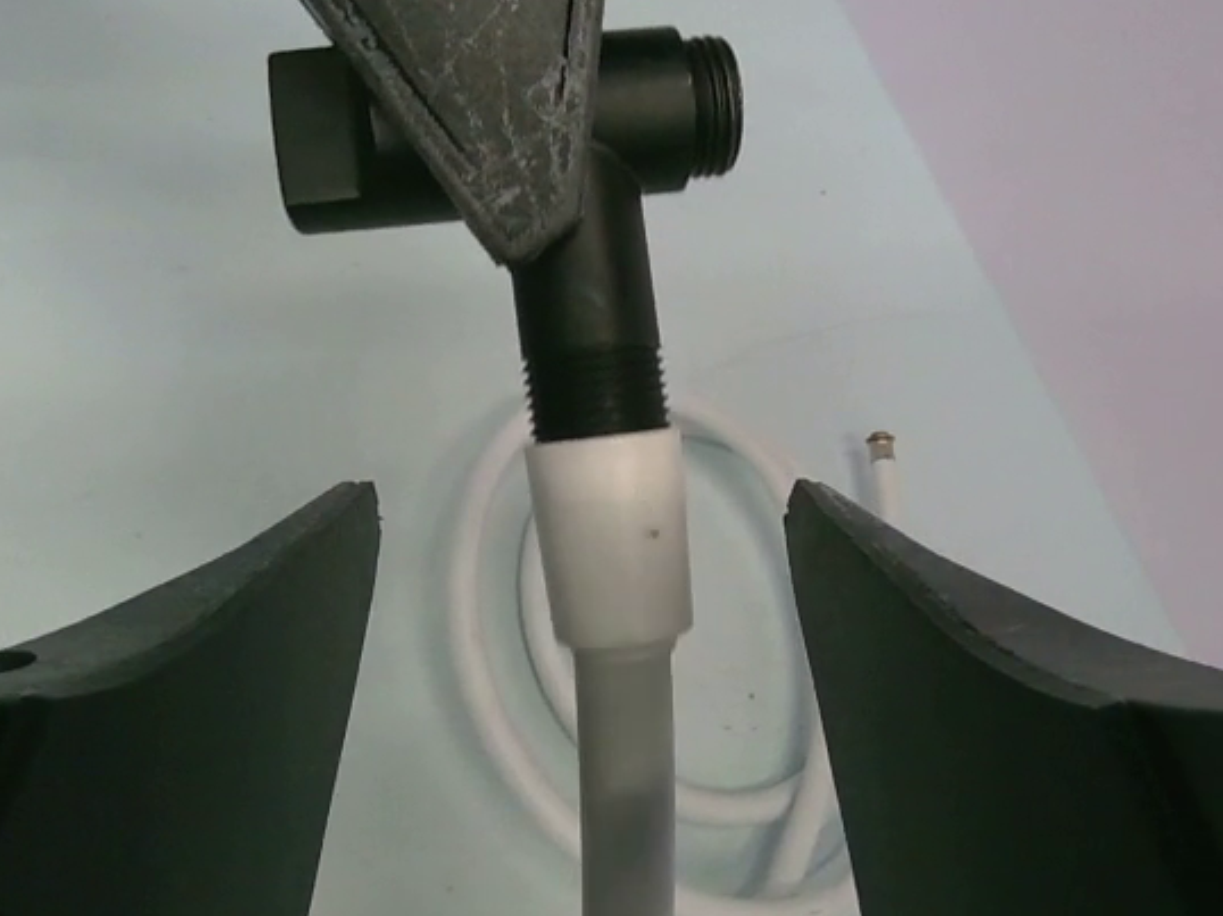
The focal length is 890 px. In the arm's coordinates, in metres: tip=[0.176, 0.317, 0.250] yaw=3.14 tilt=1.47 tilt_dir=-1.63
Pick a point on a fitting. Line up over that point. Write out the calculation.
Fitting: at (635, 101)
Where the gripper would land: (580, 500)
Gap right in the picture ≈ -0.018 m (measured parallel to the ground, though from here the point appears right of the landing spot)
Gap up in the picture ≈ 0.035 m
Picture right, in the arm's axes = (cos(yaw), sin(yaw)) = (cos(3.14), sin(3.14)) = (-1.000, 0.002)
Picture up, in the arm's axes = (-sin(yaw), cos(yaw)) = (-0.002, -1.000)
Move = gap right · picture right + gap up · picture up = -0.018 · (-1.000, 0.002) + 0.035 · (-0.002, -1.000) = (0.018, -0.035) m
New position = tip + move = (0.176, 0.317) + (0.018, -0.035) = (0.194, 0.282) m
Length of the move = √(0.018² + (-0.035)²) = 0.039 m
Lined up already (within 0.02 m)? 0.039 ≥ 0.02, so no
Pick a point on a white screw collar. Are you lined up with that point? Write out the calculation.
White screw collar: at (612, 533)
Where the gripper would land: (580, 500)
Gap right in the picture ≈ -0.007 m (measured parallel to the ground, though from here the point appears right of the landing spot)
Gap up in the picture ≈ -0.016 m
Picture right, in the arm's axes = (cos(yaw), sin(yaw)) = (cos(3.14), sin(3.14)) = (-1.000, 0.002)
Picture up, in the arm's axes = (-sin(yaw), cos(yaw)) = (-0.002, -1.000)
Move = gap right · picture right + gap up · picture up = -0.007 · (-1.000, 0.002) + (-0.016) · (-0.002, -1.000) = (0.007, 0.016) m
New position = tip + move = (0.176, 0.317) + (0.007, 0.016) = (0.183, 0.333) m
Length of the move = √(0.007² + 0.016²) = 0.017 m
Lined up (within 0.02 m)? 0.017 < 0.02, so yes
